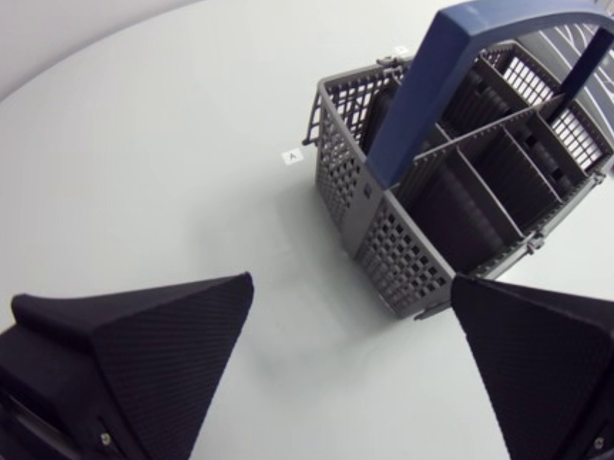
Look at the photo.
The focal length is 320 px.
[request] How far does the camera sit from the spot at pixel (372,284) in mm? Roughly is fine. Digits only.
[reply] 249
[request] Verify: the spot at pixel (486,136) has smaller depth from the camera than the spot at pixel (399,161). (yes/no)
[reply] no
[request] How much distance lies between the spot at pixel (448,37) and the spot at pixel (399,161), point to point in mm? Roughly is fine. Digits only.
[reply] 63
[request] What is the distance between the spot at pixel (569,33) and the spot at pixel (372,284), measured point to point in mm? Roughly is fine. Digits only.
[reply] 643
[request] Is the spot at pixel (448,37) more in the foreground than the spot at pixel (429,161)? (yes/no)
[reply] yes
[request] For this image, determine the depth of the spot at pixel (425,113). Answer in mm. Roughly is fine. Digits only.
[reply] 108
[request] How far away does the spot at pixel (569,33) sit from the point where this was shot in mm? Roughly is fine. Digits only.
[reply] 389
